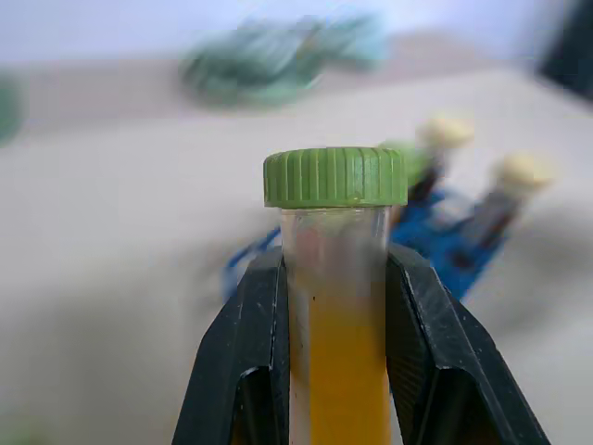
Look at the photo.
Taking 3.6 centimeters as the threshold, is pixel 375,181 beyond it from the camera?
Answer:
yes
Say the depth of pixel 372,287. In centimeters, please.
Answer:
About 8.1 centimeters from the camera.
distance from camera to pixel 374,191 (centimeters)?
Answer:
I'd estimate 7.6 centimeters.
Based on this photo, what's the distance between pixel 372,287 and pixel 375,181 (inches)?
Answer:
0.9 inches
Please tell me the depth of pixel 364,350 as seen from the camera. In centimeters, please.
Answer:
Around 8.2 centimeters.
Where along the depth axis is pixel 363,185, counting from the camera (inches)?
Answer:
3.0 inches.
